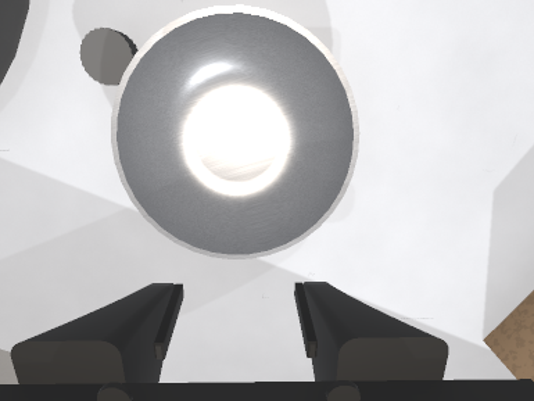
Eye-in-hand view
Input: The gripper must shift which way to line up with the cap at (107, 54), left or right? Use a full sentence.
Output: The lateral correction needed for the cap at (107, 54) is to the left.
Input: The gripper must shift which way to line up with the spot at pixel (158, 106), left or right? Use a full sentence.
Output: The lateral correction needed for the spot at pixel (158, 106) is to the left.
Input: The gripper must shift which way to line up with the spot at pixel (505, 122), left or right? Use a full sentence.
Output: The lateral correction needed for the spot at pixel (505, 122) is to the right.
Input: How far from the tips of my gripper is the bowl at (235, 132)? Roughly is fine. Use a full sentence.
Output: From the fingertips, the distance to the bowl at (235, 132) comes to 15 cm.
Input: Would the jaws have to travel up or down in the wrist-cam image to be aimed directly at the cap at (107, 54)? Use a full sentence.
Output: Judging by the wrist camera, the tool tip reaches alignment with the cap at (107, 54) by moving up.
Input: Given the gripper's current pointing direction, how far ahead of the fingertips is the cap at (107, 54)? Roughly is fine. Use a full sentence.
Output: Depth-wise, along the approach, the cap at (107, 54) lies in front of the fingers by 13 cm.
